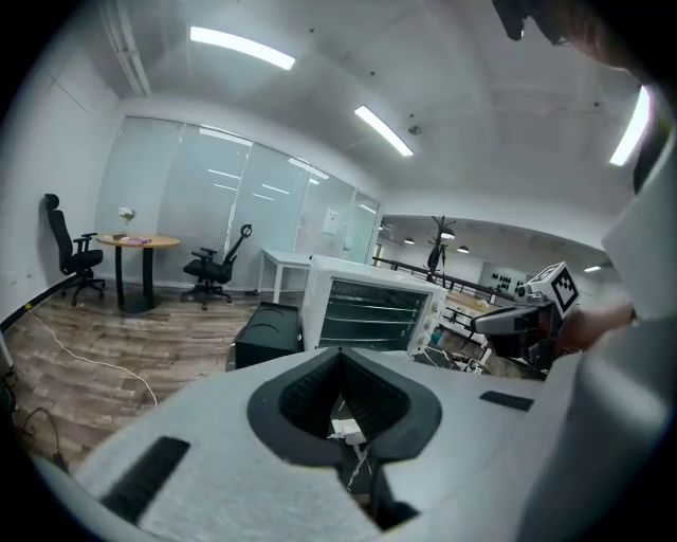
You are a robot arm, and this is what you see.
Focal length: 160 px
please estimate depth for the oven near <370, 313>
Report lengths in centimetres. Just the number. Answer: 47
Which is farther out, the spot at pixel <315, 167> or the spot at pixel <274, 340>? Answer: spot at pixel <315, 167>
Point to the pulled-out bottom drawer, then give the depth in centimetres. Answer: Not found.
